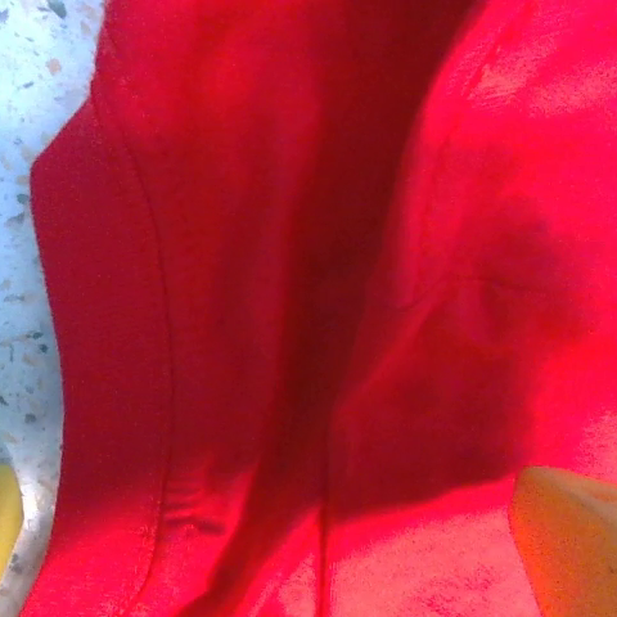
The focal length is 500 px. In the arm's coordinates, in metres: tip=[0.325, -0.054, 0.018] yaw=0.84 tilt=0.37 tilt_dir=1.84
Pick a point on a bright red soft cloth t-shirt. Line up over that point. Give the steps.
Bright red soft cloth t-shirt: at (354, 234)
Spot straight below the gripper: (259, 484)
Gap right in the picture ≈ 0.018 m
Gap up in the picture ≈ 0.047 m
Picture right, in the arm's axes = (cos(yaw), sin(yaw)) = (cos(0.84), sin(0.84)) = (0.667, 0.745)
Picture up, in the arm's axes = (-sin(yaw), cos(yaw)) = (-0.745, 0.667)
Move = gap right × picture right + gap up × picture up = 0.018 × (0.667, 0.745) + 0.047 × (-0.745, 0.667) = (-0.023, 0.045) m
New position = tip + move = (0.325, -0.054) + (-0.023, 0.045) = (0.302, -0.009) m
Length of the move = √((-0.023)² + 0.045²) = 0.051 m
Lined up before moving (within 0.02 m)? 0.051 ≥ 0.02, so no
